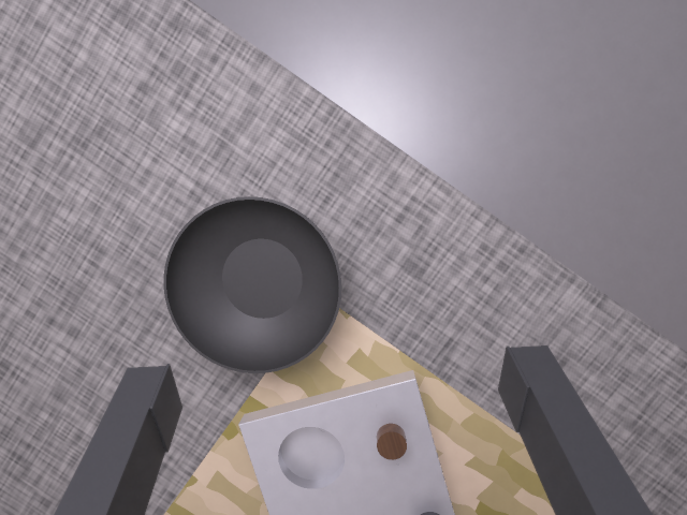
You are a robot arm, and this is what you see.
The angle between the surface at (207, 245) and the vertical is 54 deg.
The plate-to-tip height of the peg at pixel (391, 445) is 1.0 cm.
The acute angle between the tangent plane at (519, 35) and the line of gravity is 90 deg.
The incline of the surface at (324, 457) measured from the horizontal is 0 deg.
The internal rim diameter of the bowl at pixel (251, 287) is 9.8 cm.
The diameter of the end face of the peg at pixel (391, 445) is 1.8 cm.
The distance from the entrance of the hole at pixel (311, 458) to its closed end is 0.9 cm.
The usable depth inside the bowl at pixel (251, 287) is 2.6 cm.
